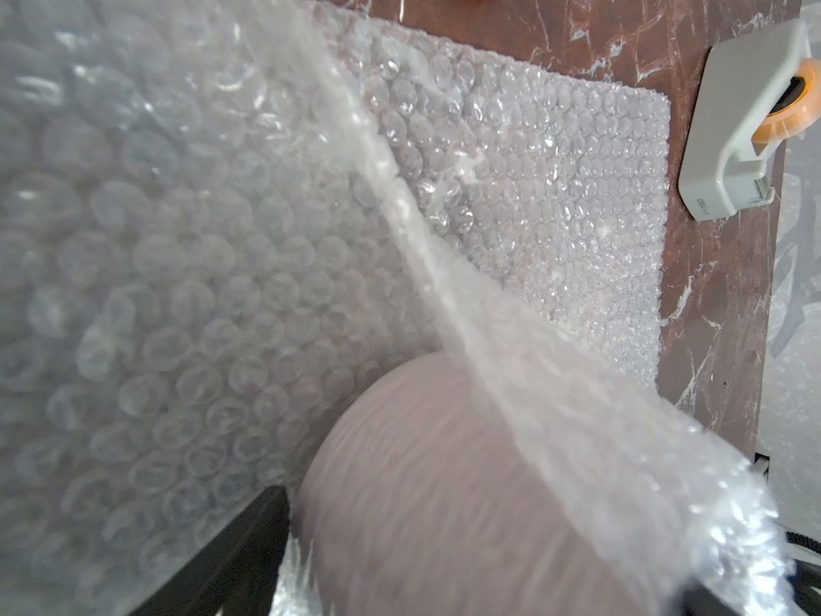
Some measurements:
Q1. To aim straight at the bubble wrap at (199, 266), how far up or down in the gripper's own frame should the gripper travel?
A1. 5.7 centimeters up.

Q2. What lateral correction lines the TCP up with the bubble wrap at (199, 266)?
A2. 5.9 centimeters to the left.

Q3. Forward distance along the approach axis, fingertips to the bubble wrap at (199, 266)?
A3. 2.1 centimeters.

